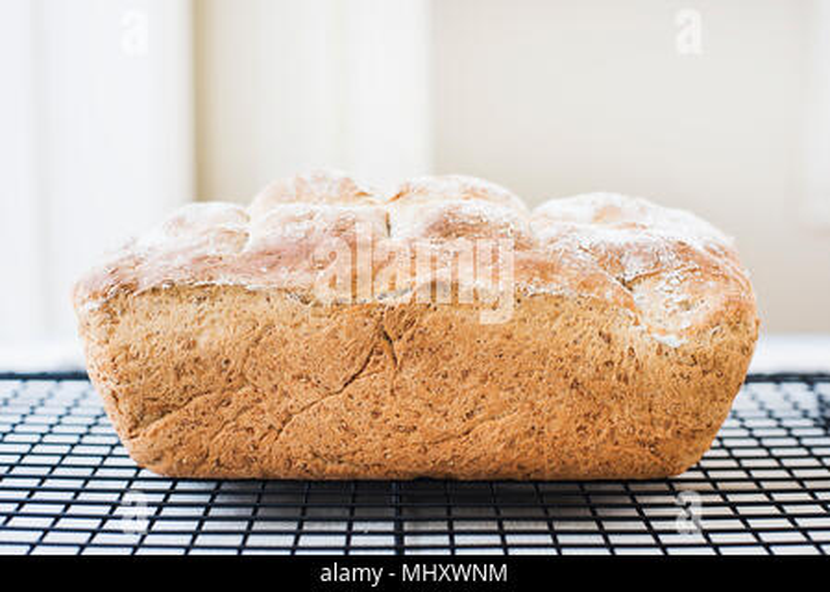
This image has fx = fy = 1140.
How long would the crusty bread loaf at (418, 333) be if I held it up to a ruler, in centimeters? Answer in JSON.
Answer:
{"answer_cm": 22}
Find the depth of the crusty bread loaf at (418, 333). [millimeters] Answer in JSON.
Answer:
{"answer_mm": 377}
